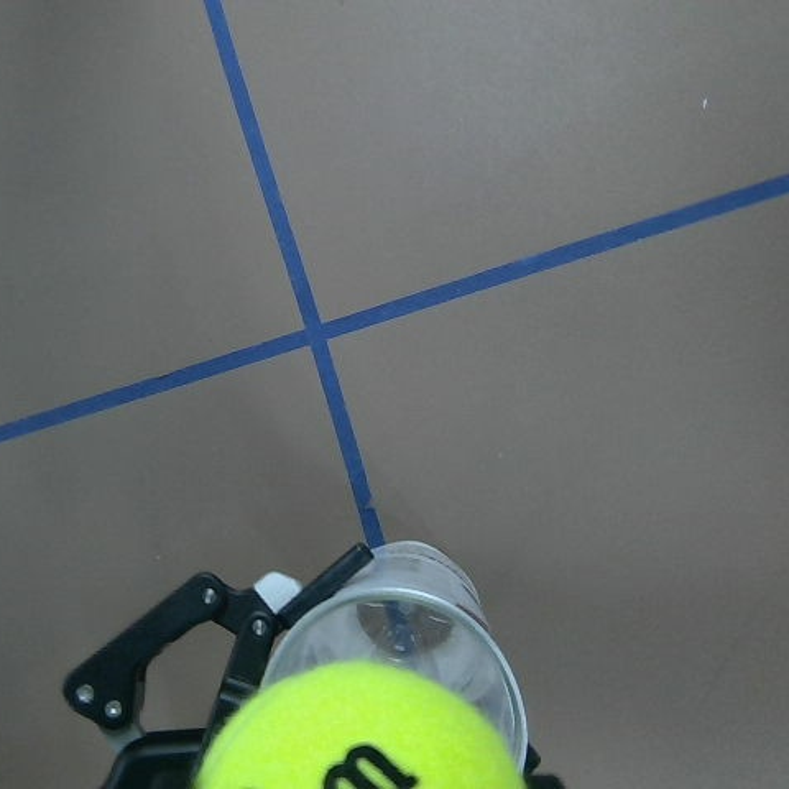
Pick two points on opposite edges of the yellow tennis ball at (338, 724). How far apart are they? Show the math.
Actual size ≈ 5.6 cm
Opposite edges: (227, 724), (489, 724)
Size in pixels = 489 - 227 = 262 px
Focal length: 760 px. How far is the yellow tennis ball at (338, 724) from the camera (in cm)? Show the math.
Depth = focal length * actual size / size in pixels = 760 * 5.6 / 262 = 16.2 cm
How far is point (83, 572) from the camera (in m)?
0.459
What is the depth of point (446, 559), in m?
0.414
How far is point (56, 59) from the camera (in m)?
0.476
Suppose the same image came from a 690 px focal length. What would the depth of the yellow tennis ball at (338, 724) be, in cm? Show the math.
Depth = focal length * actual size / size in pixels = 690 * 5.6 / 262 = 14.7 cm
